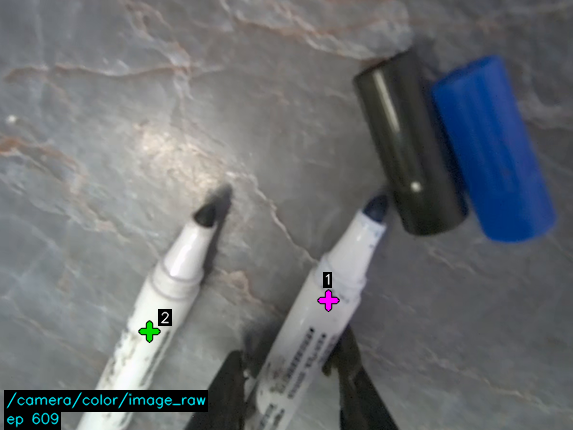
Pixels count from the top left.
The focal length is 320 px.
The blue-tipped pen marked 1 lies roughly 1.3 inches from the fingertips.
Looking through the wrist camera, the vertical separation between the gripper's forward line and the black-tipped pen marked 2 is 0.8 inches up.
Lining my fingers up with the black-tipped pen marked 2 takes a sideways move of 1.4 inches to the left.
